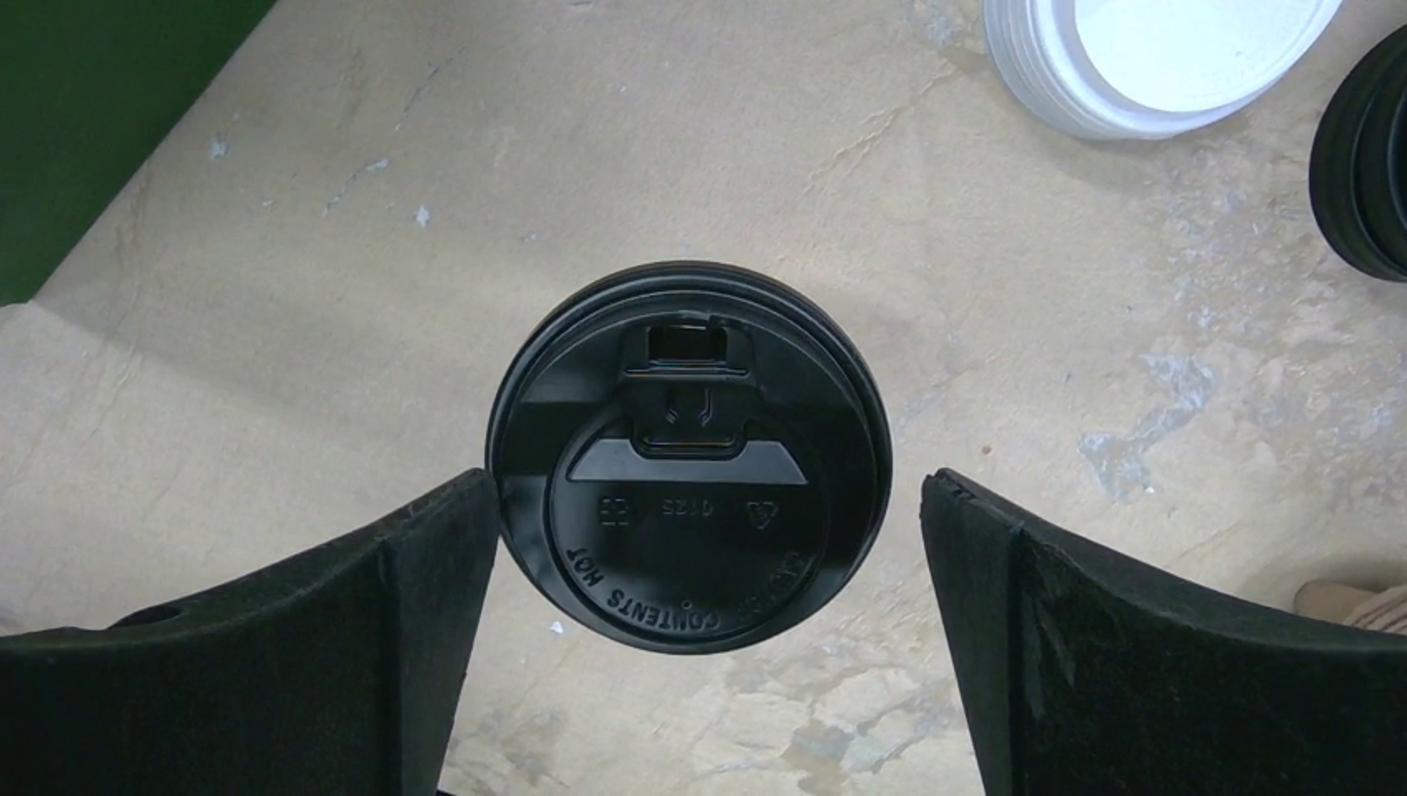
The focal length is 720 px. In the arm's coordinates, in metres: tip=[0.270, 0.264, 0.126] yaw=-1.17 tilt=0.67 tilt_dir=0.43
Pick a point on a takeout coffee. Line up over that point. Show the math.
Takeout coffee: pixel (689, 456)
Where the gripper would land: (709, 483)
Error right in the picture ≈ -0.004 m
Error up in the picture ≈ 0.006 m
Picture right, in the arm's axes = (cos(yaw), sin(yaw)) = (cos(-1.17), sin(-1.17)) = (0.390, -0.921)
Picture up, in the arm's axes = (-sin(yaw), cos(yaw)) = (0.921, 0.390)
Move = error right * picture right + error up * picture up = -0.004 * (0.390, -0.921) + 0.006 * (0.921, 0.390) = (0.004, 0.006) m
Target = tip + move = (0.270, 0.264) + (0.004, 0.006) = (0.274, 0.270) m
Distance to move = sqrt(0.004^2 + 0.006^2) = 0.007 m
Already lined up (within 0.02 m)? 0.007 < 0.02, so yes
